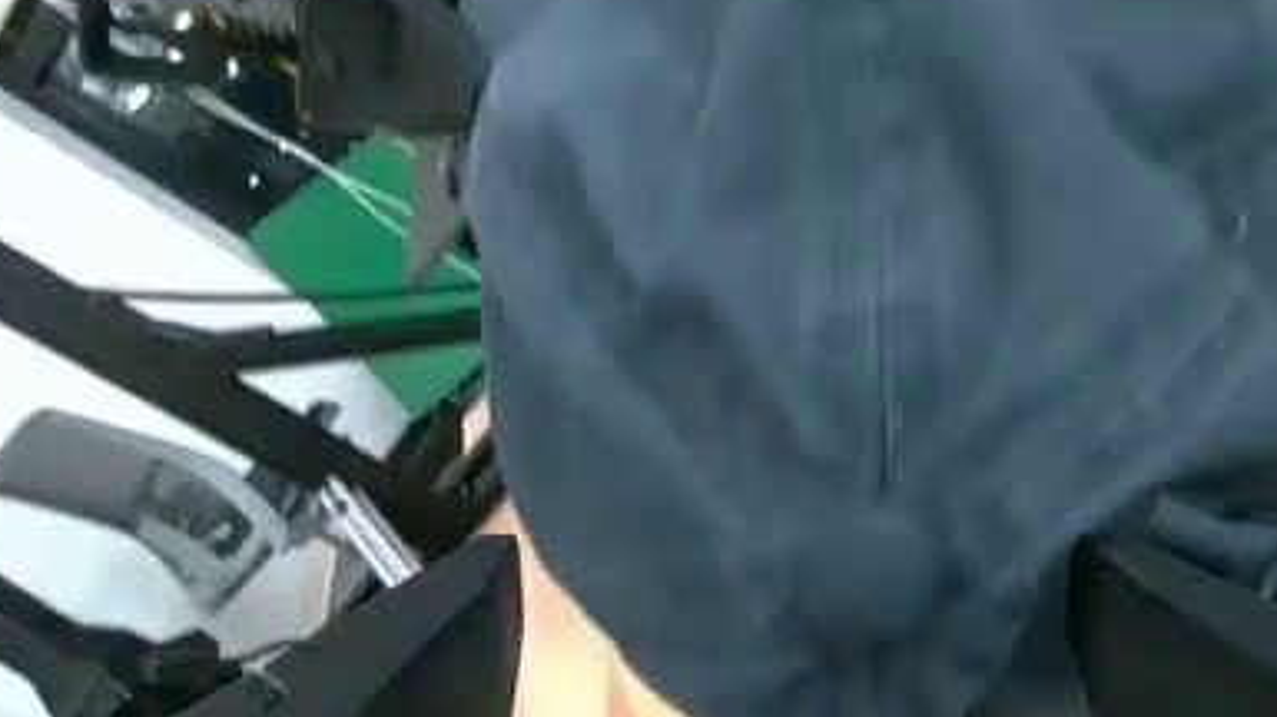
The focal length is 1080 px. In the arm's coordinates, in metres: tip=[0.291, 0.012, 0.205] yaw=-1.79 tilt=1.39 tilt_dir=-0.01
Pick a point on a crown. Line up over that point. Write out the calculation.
Crown: pixel (893, 360)
Spot straight below the gripper: (877, 613)
Gap right in the image: about 0.017 m
Gap up in the image: about 0.016 m
Image right, in the arm's axes = (cos(yaw), sin(yaw)) = (cos(-1.79), sin(-1.79)) = (-0.217, -0.976)
Image up, in the arm's axes = (-sin(yaw), cos(yaw)) = (0.976, -0.217)
Move = gap right * image right + gap up * image up = 0.017 * (-0.217, -0.976) + 0.016 * (0.976, -0.217) = (0.012, -0.020) m
Target = tip + move = (0.291, 0.012) + (0.012, -0.020) = (0.303, -0.008) m
Distance to move = sqrt(0.012^2 + (-0.020)^2) = 0.023 m
Lined up already (within 0.02 m)? 0.023 >= 0.02, so no
